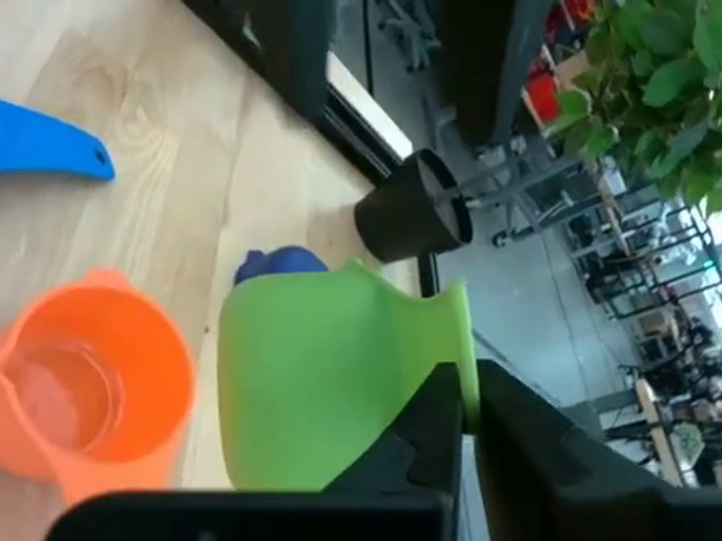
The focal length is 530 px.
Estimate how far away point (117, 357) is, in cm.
26.3
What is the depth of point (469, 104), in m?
0.125
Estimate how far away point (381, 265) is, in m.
0.583
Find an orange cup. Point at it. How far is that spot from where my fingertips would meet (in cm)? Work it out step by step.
Where the fingertips would meet: at (459, 384), depth ~ 10.9 cm
Orange cup: at (79, 378), depth ~ 25.6 cm
Forward = object depth - fingertip depth = 25.6 - 10.9 = 14.7 cm
Right of the fingertips ~ -17.2 cm
Down from the fingertips ~ 2.3 cm
Total distance = sqrt(forward**2 + right**2 + down**2) = sqrt(14.7**2 + (-17.2)**2 + 2.3**2) = 22.7 cm
